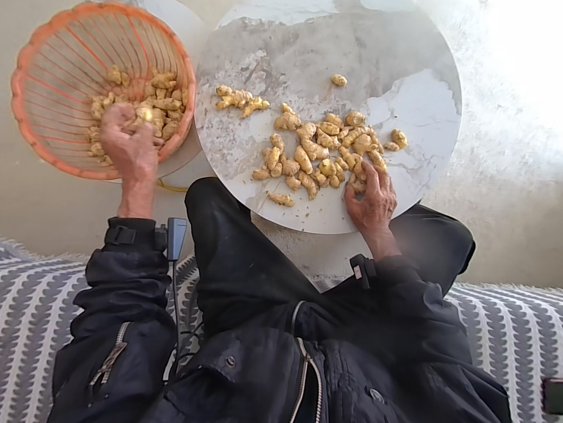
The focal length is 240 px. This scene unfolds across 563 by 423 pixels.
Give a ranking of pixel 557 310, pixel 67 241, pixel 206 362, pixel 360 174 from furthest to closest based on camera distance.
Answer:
pixel 67 241 > pixel 557 310 > pixel 360 174 > pixel 206 362

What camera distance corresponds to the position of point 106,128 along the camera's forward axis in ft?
1.13

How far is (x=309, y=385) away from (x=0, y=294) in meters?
0.74

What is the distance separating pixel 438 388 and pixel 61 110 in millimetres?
858

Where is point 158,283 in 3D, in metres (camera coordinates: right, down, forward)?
(-0.176, 0.103, 0.343)

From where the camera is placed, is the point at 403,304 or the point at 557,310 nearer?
the point at 403,304

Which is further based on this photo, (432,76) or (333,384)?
(432,76)

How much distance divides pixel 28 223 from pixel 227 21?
106.5 centimetres

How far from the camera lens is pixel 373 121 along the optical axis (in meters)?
0.52

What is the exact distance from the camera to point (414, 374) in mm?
299

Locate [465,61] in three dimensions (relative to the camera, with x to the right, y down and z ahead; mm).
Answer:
(786, -639, 1023)

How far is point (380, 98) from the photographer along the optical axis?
52.9 centimetres

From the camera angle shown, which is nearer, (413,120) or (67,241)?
(413,120)

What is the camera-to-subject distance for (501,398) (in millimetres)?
286

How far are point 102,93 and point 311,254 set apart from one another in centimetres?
81.7

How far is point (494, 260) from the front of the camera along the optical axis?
3.110 ft

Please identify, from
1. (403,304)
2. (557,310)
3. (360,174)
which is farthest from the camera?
(557,310)

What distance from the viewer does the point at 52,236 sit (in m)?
0.98

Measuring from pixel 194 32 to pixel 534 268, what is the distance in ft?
4.59

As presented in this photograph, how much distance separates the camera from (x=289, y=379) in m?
0.25

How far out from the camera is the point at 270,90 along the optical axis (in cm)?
52.5

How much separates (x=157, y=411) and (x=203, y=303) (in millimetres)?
296

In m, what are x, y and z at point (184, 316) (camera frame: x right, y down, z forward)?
(-0.223, 0.240, 0.548)
